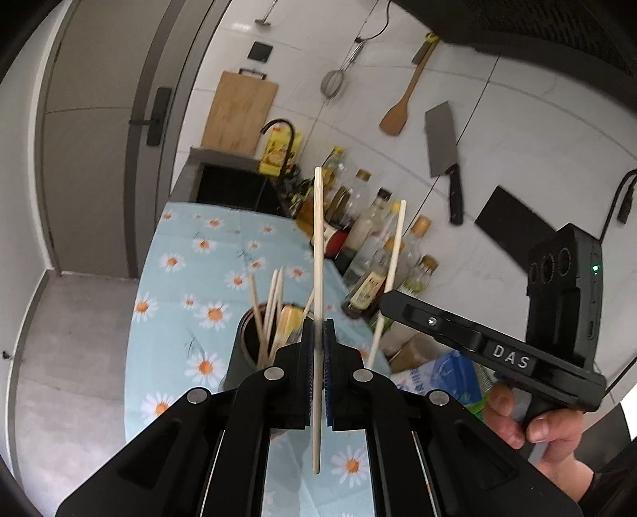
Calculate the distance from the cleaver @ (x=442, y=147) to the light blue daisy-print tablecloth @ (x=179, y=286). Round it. 60cm
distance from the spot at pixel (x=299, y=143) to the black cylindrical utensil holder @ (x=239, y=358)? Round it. 106cm
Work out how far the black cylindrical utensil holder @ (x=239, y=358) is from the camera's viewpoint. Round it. 20cm
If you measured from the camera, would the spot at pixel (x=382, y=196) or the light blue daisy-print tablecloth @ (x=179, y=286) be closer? the light blue daisy-print tablecloth @ (x=179, y=286)
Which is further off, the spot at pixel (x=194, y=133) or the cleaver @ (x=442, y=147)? the spot at pixel (x=194, y=133)
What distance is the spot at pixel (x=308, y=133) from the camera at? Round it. 106cm
